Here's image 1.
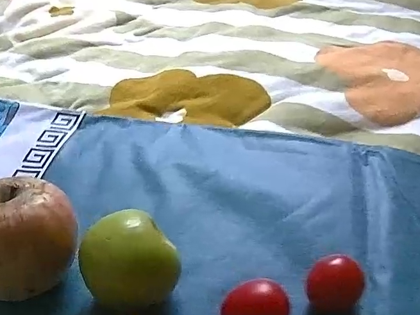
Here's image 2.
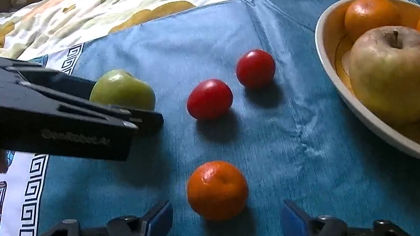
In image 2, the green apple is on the left.
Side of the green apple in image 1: left.
